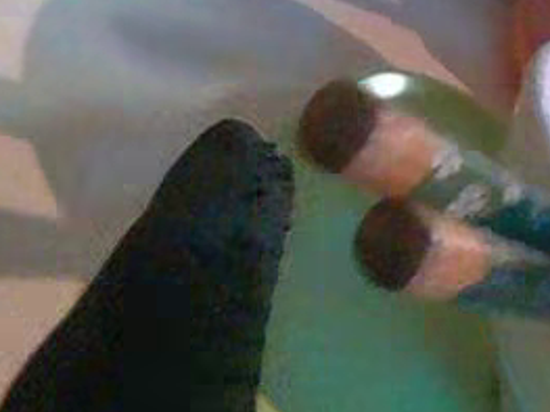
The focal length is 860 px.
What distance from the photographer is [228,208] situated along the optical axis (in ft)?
0.28

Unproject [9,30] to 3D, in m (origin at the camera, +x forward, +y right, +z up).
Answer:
(0.216, -0.065, 0.043)

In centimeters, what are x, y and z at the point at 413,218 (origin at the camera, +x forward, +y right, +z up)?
(7.2, 1.2, -0.1)

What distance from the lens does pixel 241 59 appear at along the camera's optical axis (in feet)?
0.86

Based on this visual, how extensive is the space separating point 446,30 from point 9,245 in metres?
0.24

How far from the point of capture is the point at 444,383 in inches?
7.90

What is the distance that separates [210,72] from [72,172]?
6.6cm

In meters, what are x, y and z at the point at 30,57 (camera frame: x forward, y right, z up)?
(0.214, -0.059, 0.036)

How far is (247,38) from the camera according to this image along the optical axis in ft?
0.89

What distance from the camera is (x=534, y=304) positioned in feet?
0.29

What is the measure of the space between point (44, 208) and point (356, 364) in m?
0.07

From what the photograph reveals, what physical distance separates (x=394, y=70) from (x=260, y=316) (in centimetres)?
23.7

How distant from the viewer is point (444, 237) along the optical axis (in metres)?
0.07

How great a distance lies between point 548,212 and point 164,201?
1.62 inches

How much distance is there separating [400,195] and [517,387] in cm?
12.0

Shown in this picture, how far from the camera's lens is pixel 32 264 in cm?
17.6

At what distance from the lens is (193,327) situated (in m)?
0.07

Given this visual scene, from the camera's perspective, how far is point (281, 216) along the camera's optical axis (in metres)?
0.10
